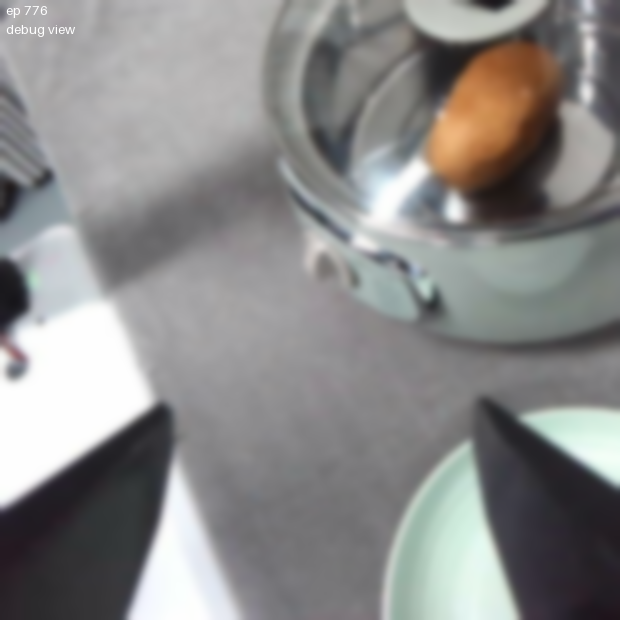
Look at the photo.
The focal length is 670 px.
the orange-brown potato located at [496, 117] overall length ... 9 cm
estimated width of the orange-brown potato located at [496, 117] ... 6 cm
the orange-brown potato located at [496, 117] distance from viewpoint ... 35 cm
